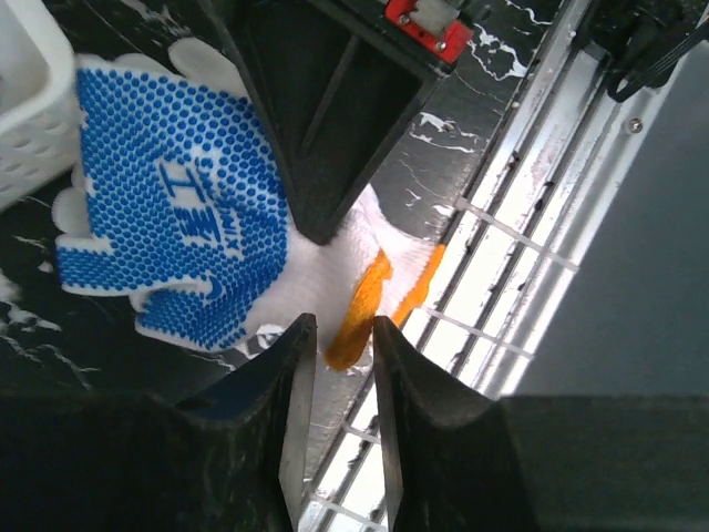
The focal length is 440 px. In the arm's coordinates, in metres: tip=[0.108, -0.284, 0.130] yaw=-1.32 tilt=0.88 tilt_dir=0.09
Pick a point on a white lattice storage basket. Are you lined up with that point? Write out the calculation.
White lattice storage basket: pixel (38, 100)
Spot straight below the gripper: (310, 300)
Offset right in the picture ≈ -0.113 m
Offset up in the picture ≈ 0.084 m
Picture right, in the arm's axes = (cos(yaw), sin(yaw)) = (cos(-1.32), sin(-1.32)) = (0.248, -0.969)
Picture up, in the arm's axes = (-sin(yaw), cos(yaw)) = (0.969, 0.248)
Move = offset right * picture right + offset up * picture up = -0.113 * (0.248, -0.969) + 0.084 * (0.969, 0.248) = (0.053, 0.130) m
Goal = tip + move = (0.108, -0.284) + (0.053, 0.130) = (0.161, -0.154) m
Distance to move = sqrt(0.053^2 + 0.130^2) = 0.140 m
Lined up (within 0.02 m)? 0.140 >= 0.02, so no
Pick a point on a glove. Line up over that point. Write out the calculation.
Glove: pixel (191, 235)
Spot straight below the gripper: (310, 300)
Offset right in the picture ≈ -0.059 m
Offset up in the picture ≈ 0.034 m
Picture right, in the arm's axes = (cos(yaw), sin(yaw)) = (cos(-1.32), sin(-1.32)) = (0.248, -0.969)
Picture up, in the arm's axes = (-sin(yaw), cos(yaw)) = (0.969, 0.248)
Move = offset right * picture right + offset up * picture up = -0.059 * (0.248, -0.969) + 0.034 * (0.969, 0.248) = (0.018, 0.066) m
Goal = tip + move = (0.108, -0.284) + (0.018, 0.066) = (0.126, -0.218) m
Distance to move = sqrt(0.018^2 + 0.066^2) = 0.068 m
Lined up to begin with (within 0.02 m)? 0.068 >= 0.02, so no
